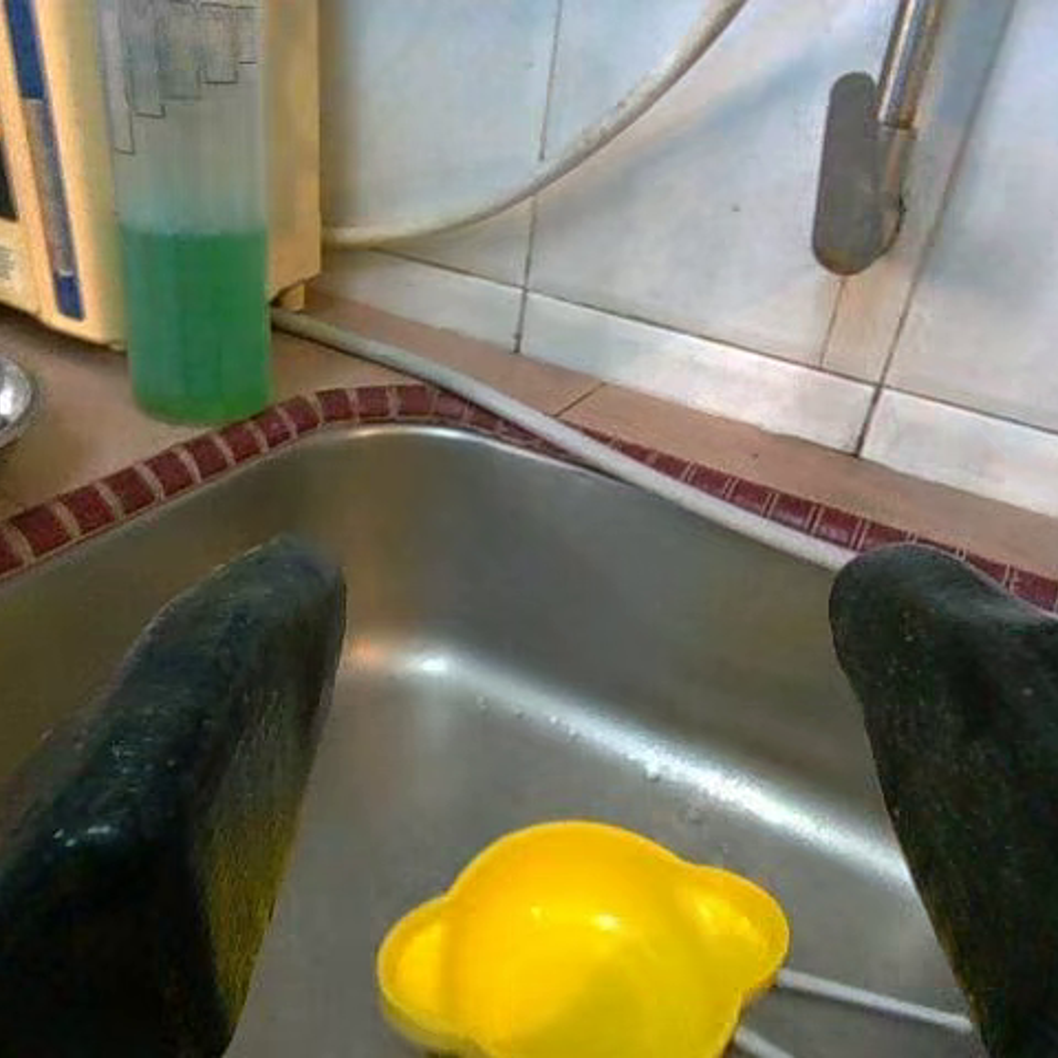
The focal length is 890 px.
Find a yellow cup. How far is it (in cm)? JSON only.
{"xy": [578, 962], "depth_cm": 33.9}
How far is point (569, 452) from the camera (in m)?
0.406
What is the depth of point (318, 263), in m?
0.510
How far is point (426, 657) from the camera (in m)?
0.466
